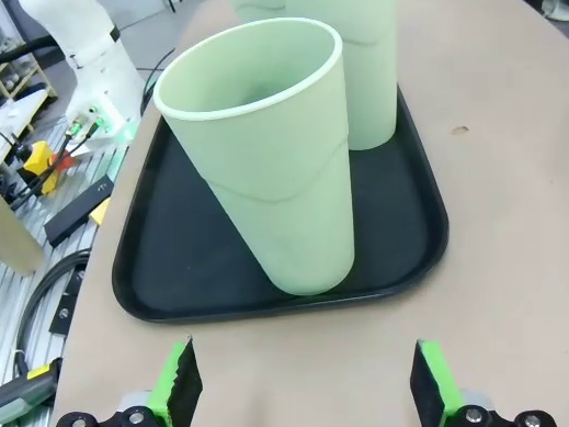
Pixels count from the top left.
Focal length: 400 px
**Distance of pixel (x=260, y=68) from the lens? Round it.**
8 in

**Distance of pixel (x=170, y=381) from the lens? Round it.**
4 in

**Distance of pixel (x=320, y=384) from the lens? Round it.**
9 in

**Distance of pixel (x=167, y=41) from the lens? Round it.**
118 in

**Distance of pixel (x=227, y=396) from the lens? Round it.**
9 in

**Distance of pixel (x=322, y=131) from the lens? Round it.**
6 in

